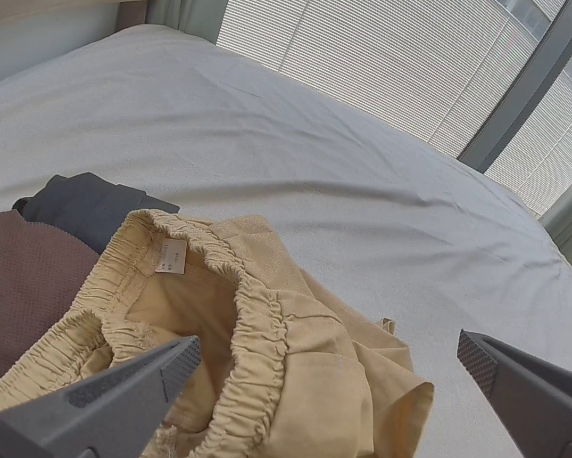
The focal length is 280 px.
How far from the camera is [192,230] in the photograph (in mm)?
185

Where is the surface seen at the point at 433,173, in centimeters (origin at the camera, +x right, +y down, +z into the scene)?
(47.8, -17.6, 80.4)

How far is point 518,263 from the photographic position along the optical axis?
60.4 centimetres

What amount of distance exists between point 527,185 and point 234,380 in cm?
183.2

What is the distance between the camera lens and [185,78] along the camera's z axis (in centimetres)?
58.5

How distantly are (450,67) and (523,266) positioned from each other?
913mm

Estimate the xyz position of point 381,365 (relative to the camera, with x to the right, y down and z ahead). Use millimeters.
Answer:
(76, 115, 210)

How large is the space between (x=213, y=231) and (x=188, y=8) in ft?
3.275

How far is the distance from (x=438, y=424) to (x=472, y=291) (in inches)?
10.97

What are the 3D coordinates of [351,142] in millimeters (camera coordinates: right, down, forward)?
(173, -229, 697)

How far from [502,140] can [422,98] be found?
0.464 meters

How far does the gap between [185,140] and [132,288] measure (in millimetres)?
285

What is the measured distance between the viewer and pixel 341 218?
1.442 feet

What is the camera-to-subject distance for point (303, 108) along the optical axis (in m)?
0.735

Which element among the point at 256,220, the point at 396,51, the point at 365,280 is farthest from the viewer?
the point at 396,51

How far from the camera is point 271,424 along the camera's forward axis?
4.11 inches

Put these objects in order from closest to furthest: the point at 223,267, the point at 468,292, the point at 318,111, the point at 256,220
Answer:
the point at 223,267 → the point at 256,220 → the point at 468,292 → the point at 318,111

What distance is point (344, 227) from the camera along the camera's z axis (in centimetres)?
42.6

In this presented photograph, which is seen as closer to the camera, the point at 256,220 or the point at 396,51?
the point at 256,220

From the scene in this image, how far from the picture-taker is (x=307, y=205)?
16.80 inches

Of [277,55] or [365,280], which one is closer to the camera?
[365,280]

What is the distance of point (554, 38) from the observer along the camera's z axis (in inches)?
28.09

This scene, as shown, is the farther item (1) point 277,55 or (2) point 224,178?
(1) point 277,55
